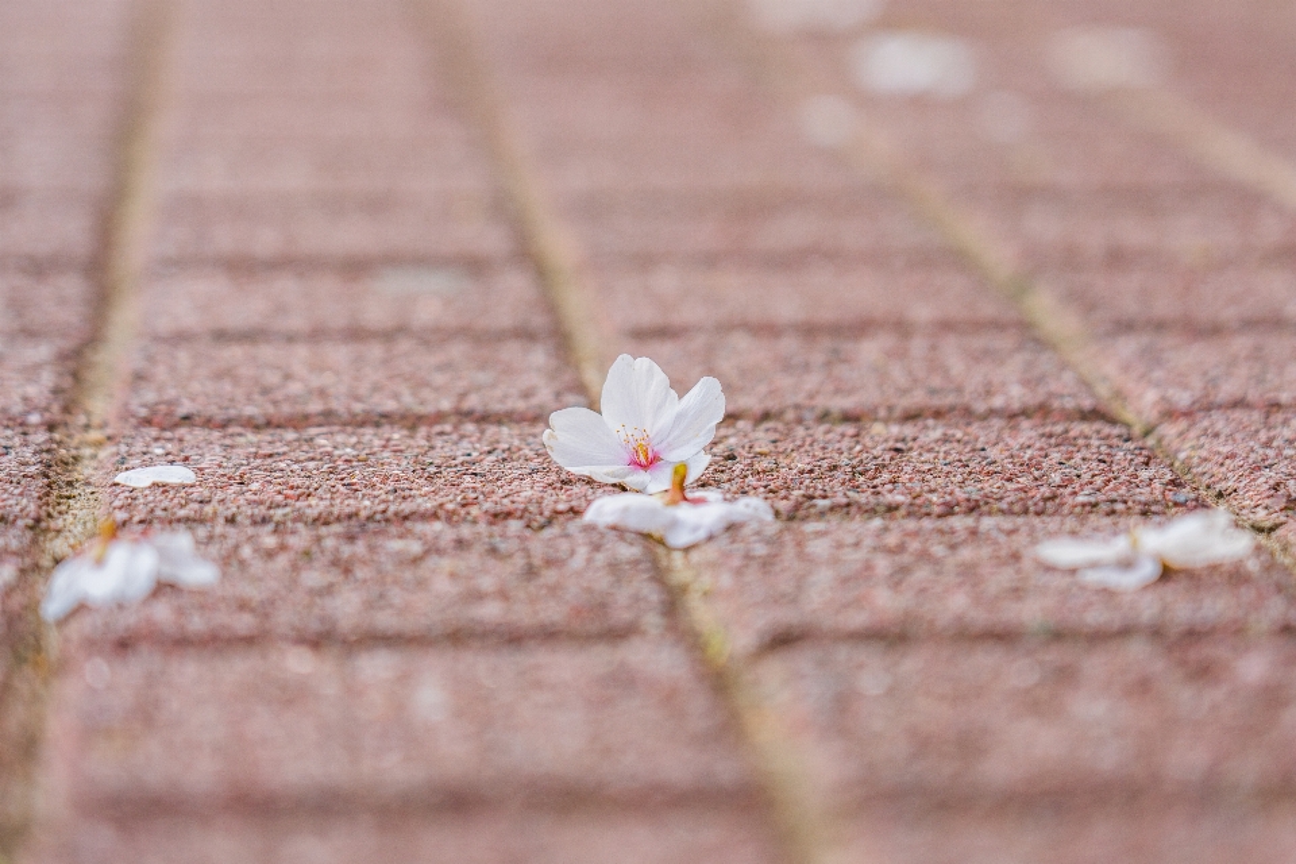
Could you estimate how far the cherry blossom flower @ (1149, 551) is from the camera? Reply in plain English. Looks like 37.3 cm.
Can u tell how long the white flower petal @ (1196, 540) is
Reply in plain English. It's 2.0 cm long.
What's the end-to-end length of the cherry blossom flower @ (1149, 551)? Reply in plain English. Estimated 3.6 cm.
